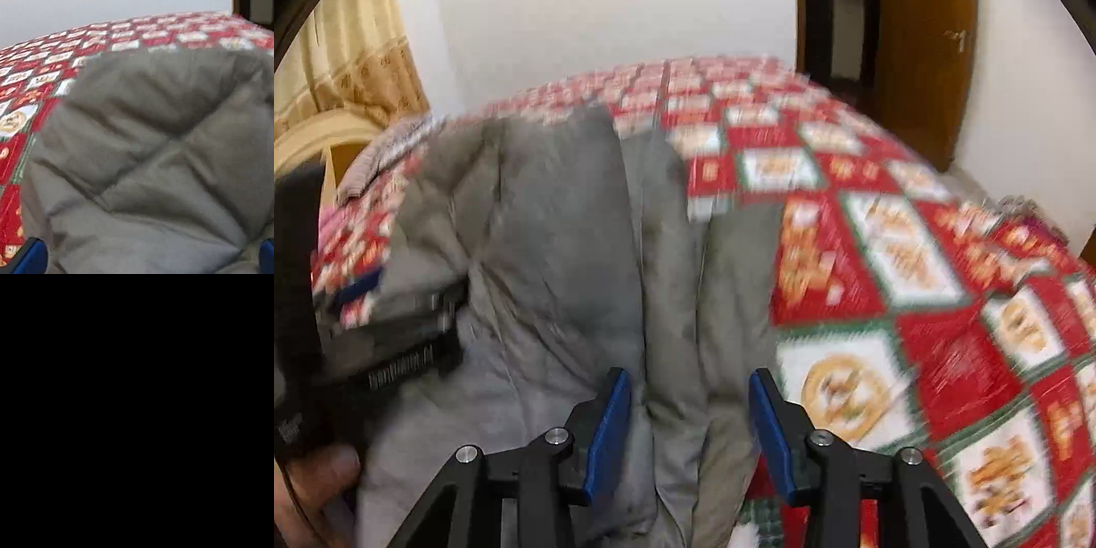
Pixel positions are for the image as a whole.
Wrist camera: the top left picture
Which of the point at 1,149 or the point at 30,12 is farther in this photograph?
the point at 30,12

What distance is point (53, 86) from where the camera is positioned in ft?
1.544

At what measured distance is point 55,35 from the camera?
42.08 inches

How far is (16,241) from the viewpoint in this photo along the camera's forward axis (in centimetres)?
19.7

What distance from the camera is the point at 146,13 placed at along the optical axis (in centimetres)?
192.3

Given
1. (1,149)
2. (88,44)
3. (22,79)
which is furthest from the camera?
(88,44)

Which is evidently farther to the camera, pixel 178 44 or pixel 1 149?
pixel 178 44

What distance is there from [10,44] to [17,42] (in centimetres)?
6.7

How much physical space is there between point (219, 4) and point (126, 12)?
0.802m

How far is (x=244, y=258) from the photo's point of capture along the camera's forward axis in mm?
97

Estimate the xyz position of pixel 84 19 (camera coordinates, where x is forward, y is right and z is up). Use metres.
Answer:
(1.898, -0.435, 0.968)

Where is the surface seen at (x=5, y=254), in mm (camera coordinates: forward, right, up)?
(186, -119, -100)

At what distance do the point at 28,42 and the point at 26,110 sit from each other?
0.887m

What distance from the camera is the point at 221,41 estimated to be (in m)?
0.620

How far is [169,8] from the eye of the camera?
1.909 metres

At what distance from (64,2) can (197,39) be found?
63.18 inches

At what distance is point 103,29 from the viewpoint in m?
0.966

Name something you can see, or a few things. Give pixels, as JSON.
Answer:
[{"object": "grey puffer coat", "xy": [158, 216]}]
